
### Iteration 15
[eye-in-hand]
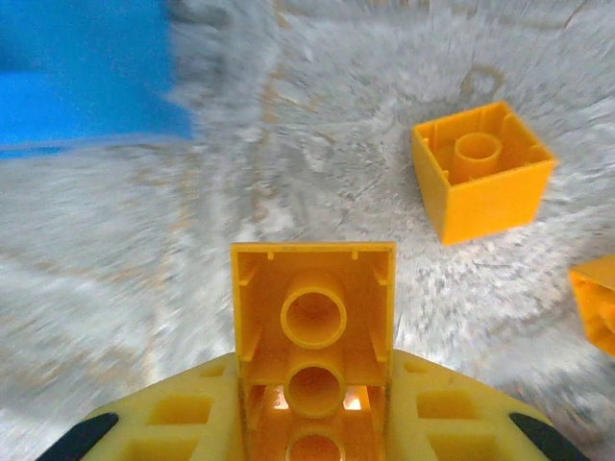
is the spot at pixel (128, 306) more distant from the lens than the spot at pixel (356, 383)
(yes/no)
yes
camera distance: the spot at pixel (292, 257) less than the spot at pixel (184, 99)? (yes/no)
yes
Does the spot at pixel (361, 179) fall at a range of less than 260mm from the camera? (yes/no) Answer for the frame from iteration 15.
yes

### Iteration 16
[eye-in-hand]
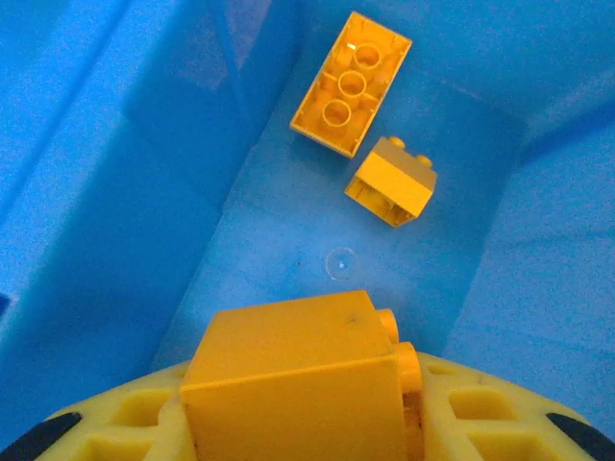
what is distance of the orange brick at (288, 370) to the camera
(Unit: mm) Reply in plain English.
Its depth is about 64mm.
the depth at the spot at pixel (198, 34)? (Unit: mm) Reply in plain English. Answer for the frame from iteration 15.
It's 130mm away.
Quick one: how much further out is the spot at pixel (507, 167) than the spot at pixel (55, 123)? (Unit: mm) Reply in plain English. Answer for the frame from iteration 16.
The spot at pixel (507, 167) is 122mm farther back.
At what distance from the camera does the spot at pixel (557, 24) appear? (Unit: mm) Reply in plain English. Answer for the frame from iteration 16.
142mm.
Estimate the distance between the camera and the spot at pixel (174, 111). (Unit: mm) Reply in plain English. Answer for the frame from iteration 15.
Depth: 96mm.
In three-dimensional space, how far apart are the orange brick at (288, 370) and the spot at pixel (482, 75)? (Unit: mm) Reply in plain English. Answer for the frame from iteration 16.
About 177mm.
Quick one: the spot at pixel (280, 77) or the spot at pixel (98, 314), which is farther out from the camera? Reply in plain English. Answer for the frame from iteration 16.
That would be the spot at pixel (280, 77).
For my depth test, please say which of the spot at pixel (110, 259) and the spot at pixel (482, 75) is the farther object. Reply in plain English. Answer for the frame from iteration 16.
That's the spot at pixel (482, 75).
